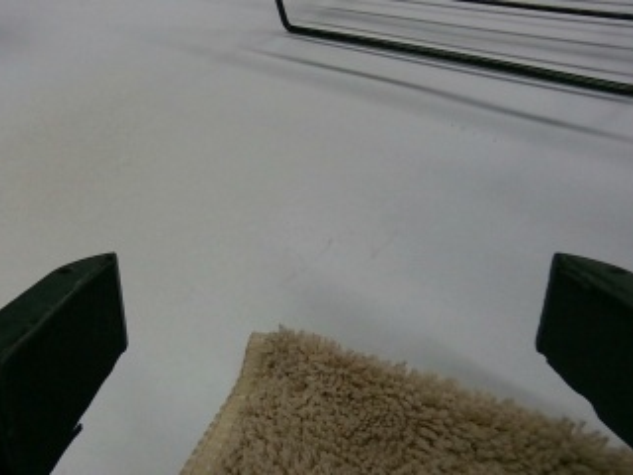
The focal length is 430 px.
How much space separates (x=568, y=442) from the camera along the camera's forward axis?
0.361 feet

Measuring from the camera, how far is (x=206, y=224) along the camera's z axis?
19.1 cm

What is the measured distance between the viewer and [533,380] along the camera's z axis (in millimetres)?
128

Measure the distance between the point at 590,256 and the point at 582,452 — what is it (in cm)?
6.9

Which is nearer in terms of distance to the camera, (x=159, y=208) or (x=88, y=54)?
(x=159, y=208)

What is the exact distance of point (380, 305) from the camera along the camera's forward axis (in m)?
0.151

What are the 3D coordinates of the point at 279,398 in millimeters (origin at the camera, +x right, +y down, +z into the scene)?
(-12, 50, 134)

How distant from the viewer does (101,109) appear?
272 millimetres

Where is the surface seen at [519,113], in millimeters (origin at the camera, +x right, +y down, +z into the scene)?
(88, -54, 192)

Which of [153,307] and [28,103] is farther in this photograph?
[28,103]

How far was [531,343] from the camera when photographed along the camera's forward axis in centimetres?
13.4

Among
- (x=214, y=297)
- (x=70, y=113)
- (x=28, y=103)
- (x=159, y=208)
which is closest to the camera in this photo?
(x=214, y=297)

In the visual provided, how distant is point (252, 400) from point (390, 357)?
0.046m

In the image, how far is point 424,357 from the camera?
137 mm

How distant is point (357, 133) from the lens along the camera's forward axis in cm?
20.6

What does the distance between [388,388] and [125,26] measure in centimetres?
35.4

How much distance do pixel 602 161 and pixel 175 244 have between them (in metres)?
0.175

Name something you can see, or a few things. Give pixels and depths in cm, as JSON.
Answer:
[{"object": "towel", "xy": [386, 416], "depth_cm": 12.5}]
